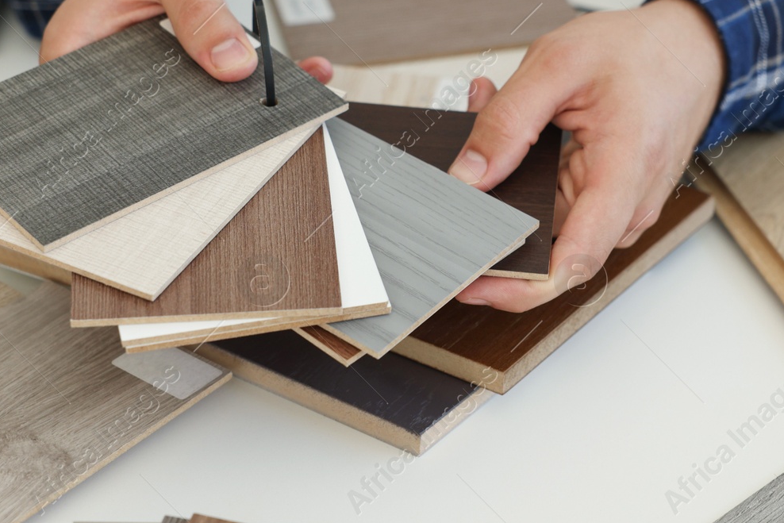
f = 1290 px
<question>Depth of the gray wood grain sample at column 110, row 129 from the viewer (metres)? Leave out the unit.</question>
<answer>0.437</answer>
<question>Could you work out the distance between the light beige wood sample at column 143, row 229 and the brown sample board at column 553, row 320 (metres)? Leave out the unit.</question>
<answer>0.147</answer>
